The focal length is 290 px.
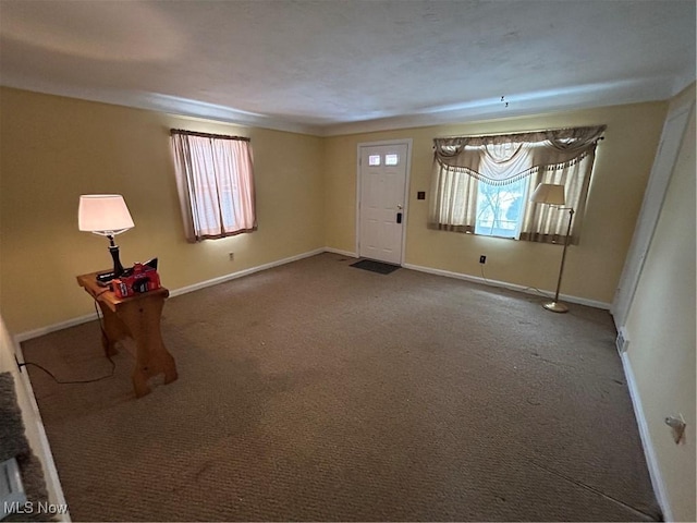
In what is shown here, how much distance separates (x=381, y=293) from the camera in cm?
376

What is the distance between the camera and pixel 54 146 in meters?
2.61

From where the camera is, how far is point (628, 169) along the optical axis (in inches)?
116

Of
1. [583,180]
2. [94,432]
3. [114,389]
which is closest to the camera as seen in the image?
[94,432]

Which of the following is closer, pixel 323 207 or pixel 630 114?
pixel 630 114

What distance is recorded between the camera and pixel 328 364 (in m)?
2.35

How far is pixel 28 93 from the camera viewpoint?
244cm

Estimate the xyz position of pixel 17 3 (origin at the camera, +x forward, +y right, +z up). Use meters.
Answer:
(1.42, -1.60, 1.25)

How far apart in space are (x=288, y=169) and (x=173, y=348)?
3171mm

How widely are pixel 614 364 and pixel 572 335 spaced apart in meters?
0.44

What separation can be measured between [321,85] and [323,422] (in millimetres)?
2757

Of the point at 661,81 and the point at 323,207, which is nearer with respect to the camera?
the point at 661,81

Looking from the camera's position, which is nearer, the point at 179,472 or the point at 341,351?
the point at 179,472

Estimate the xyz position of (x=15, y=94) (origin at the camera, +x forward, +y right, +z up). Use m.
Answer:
(2.38, -2.71, 1.36)

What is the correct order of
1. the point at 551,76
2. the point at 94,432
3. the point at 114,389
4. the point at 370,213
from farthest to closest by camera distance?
the point at 370,213 → the point at 551,76 → the point at 114,389 → the point at 94,432

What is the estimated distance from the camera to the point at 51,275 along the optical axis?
2754 mm

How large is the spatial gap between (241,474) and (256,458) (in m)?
0.10

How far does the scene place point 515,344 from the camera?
8.58 ft

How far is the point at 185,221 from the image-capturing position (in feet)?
11.6

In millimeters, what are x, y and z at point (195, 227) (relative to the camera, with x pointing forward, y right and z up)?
(3629, -1900, 426)

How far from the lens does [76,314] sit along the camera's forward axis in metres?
2.95

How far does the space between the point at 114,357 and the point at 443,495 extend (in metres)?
2.62

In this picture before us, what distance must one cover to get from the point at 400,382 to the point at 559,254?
2.70 metres
